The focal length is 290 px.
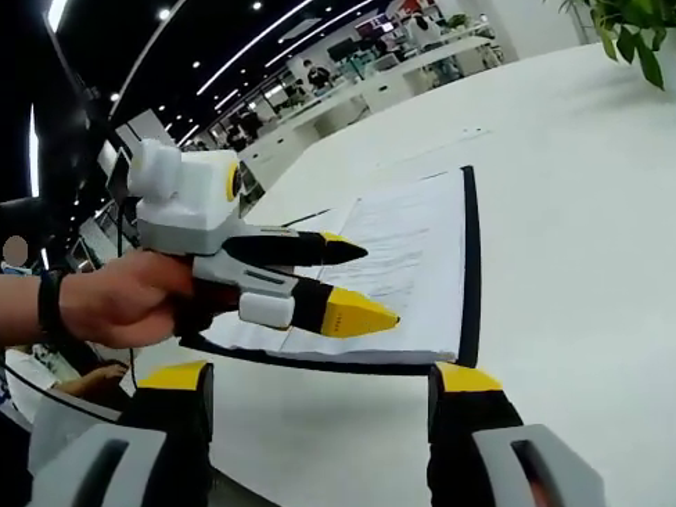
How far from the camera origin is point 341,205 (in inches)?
20.63

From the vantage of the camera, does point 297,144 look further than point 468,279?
Yes

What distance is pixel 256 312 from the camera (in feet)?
0.552

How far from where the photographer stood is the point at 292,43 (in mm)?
4814

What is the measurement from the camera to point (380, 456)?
0.170 m

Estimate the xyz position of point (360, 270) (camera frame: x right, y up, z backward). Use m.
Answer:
(0.027, -0.020, -0.340)

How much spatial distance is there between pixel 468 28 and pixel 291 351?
5.579 metres

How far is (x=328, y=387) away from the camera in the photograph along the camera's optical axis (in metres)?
0.245

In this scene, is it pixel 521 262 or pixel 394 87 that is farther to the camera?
pixel 394 87

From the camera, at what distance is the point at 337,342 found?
267mm

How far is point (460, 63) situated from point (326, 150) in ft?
14.245

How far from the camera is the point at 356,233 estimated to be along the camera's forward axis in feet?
1.349

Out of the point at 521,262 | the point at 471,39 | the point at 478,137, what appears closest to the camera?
the point at 521,262

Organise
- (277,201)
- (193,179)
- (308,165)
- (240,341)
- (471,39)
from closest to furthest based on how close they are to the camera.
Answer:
(193,179)
(240,341)
(277,201)
(308,165)
(471,39)

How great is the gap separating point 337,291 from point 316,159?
854 mm

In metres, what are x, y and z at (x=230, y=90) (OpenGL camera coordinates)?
(-2.052, 3.190, -4.820)

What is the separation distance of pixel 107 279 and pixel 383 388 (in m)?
0.224

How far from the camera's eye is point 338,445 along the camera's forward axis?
0.633 feet

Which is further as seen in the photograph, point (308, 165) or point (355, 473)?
point (308, 165)

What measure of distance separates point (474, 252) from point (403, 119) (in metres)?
0.654

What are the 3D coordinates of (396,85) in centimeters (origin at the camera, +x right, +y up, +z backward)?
(50.1, 134.8, -205.8)

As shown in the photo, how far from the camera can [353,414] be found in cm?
21.0

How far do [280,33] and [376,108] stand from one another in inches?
164.80
